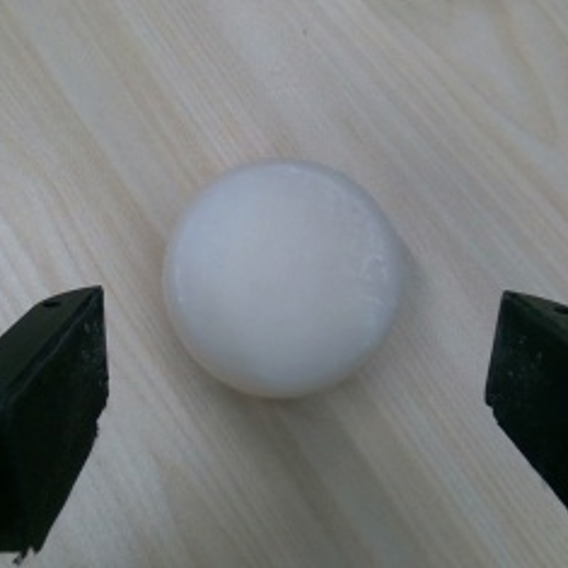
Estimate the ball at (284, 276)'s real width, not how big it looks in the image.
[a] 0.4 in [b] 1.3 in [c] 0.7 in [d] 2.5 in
d

